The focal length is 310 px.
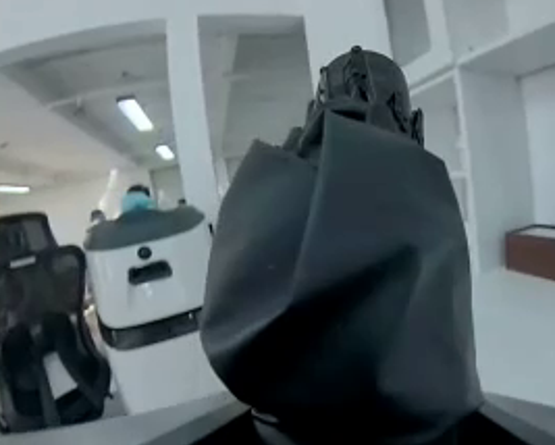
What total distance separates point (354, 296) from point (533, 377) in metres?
0.382

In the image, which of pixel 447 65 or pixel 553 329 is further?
pixel 447 65

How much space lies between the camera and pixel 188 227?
4.309 feet

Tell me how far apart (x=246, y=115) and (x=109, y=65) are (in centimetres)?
178.1

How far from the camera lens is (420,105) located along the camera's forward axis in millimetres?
864

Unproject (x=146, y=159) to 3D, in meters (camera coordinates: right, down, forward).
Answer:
(-2.044, -0.974, 4.966)

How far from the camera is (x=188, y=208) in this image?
1380 millimetres

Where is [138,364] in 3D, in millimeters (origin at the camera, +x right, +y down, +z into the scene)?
(-576, 546, 1201)

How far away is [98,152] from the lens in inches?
175.94

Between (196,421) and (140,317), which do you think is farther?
(140,317)

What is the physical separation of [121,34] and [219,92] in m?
1.732

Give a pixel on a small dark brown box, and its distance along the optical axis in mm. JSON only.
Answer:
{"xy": [553, 254], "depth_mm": 476}

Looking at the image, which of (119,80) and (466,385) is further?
(119,80)

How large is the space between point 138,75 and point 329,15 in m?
2.324

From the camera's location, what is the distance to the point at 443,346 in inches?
2.85

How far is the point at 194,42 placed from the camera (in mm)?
2045

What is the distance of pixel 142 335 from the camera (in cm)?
120.1

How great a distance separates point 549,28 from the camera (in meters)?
0.374
